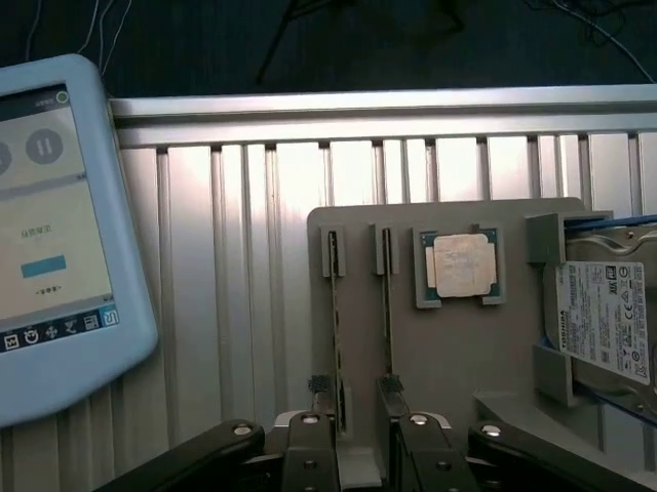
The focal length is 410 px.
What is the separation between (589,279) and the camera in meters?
0.239

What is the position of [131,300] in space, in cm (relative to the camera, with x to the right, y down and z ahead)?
(-12.6, 3.2, 26.0)

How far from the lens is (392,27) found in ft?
3.759

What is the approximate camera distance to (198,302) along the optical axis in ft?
0.967

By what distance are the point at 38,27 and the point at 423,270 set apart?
140.5 centimetres

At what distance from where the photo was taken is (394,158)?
30.4 centimetres

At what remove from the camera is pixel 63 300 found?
0.852ft

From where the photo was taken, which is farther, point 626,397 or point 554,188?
point 554,188

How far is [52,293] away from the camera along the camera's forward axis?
26.0 centimetres

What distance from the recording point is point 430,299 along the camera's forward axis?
28.2 cm

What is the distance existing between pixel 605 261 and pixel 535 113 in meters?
0.142

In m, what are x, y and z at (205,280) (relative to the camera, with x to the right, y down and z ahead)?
(-0.089, 0.021, 0.295)

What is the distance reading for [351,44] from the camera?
1.135 metres

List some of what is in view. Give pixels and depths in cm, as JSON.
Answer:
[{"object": "processor", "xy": [461, 263], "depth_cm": 28.1}, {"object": "hard drive", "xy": [606, 318], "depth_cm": 22.6}, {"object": "tablet", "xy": [50, 236], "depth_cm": 26.2}]

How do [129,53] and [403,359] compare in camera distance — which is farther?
[129,53]

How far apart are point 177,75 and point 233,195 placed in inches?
39.65

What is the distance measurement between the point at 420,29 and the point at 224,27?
1.836ft

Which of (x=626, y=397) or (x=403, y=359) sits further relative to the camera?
(x=403, y=359)
